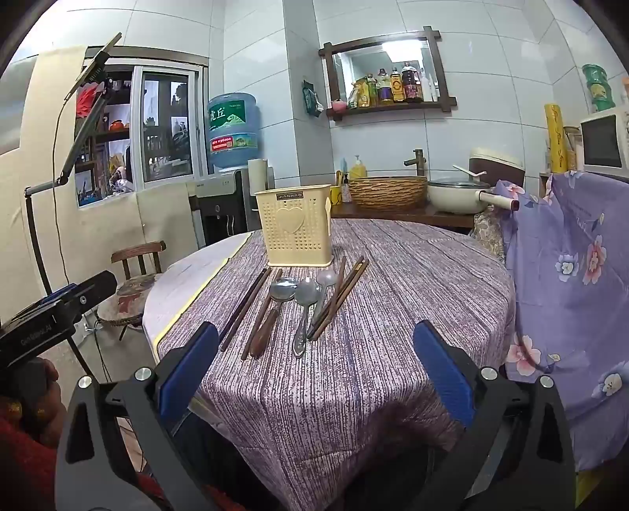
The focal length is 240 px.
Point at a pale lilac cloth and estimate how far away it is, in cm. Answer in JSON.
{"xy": [306, 421], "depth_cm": 17.8}
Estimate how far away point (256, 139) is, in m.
1.112
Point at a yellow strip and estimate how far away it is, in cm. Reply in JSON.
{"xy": [241, 245], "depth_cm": 68.3}
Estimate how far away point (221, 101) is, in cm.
93.4
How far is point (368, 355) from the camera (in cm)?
22.8
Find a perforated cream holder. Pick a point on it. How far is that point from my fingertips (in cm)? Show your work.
Where the fingertips would meet: pixel (317, 320), depth ≈ 12.9 cm
Perforated cream holder: pixel (293, 215), depth ≈ 45.1 cm
Ahead = object depth − fingertip depth = 45.1 − 12.9 = 32.2 cm
Right of the fingertips ≈ -4.2 cm
Down from the fingertips ≈ -10.8 cm
Total distance = √(ahead² + right² + down²) = √(32.2² + (-4.2)² + (-10.8)²) = 34.2 cm
